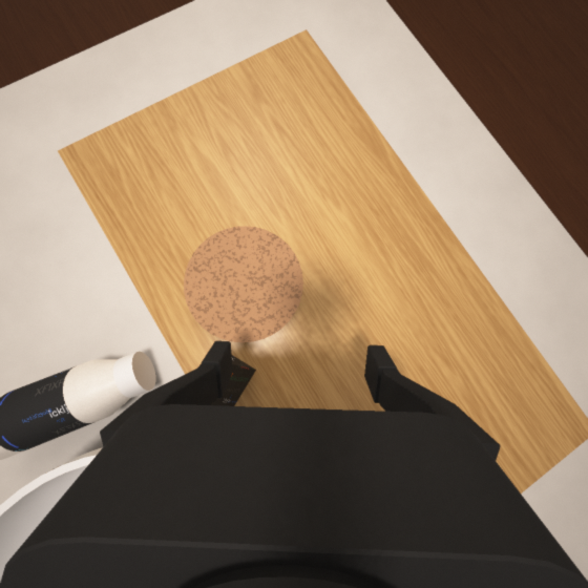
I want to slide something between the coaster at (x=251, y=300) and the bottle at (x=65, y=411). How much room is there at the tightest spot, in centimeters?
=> About 4.4 centimeters.
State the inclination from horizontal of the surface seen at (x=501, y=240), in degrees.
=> About 0 degrees.
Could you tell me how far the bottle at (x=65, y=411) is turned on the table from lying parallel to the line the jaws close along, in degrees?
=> About 23 degrees.
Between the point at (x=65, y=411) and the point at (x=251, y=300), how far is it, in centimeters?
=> About 14.2 centimeters.
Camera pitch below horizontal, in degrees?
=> About 81 degrees.
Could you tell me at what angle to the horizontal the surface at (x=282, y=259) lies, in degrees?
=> About 0 degrees.
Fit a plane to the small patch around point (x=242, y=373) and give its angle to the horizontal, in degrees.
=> About 65 degrees.
